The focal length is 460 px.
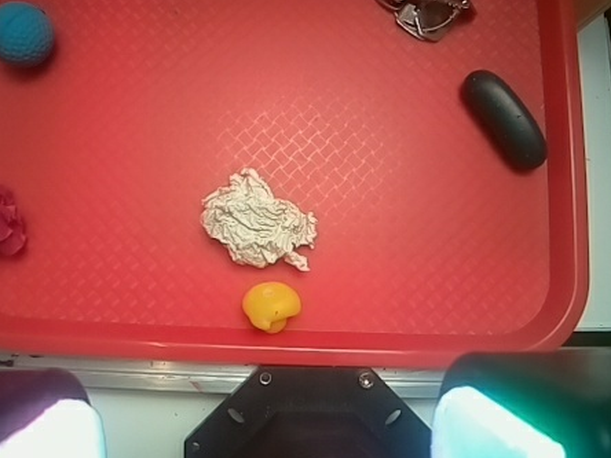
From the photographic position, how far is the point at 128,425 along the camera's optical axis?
0.275m

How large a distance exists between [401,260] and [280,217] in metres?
0.084

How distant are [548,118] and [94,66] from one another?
0.305 meters

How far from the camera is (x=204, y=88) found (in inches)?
11.60

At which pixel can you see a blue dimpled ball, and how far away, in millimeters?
(21, 32), 259 millimeters

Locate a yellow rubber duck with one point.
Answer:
[271,306]

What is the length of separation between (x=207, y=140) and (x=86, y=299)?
130 millimetres

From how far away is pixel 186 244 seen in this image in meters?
0.286

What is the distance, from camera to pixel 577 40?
0.995 ft

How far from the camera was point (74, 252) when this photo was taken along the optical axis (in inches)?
11.08

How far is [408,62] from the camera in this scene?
1.005 ft

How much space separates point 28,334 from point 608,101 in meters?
0.420

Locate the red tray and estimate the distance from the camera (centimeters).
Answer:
(249, 347), 27.3 centimeters

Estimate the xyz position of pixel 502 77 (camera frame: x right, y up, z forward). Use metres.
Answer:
(0.132, 0.100, 0.310)

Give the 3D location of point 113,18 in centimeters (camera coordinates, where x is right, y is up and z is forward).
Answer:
(-13.0, 14.5, 29.5)

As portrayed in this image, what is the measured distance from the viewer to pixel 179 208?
0.943 feet

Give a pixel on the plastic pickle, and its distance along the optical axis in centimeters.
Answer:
(502,118), 28.9 centimeters

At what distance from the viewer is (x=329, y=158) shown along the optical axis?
29.6cm
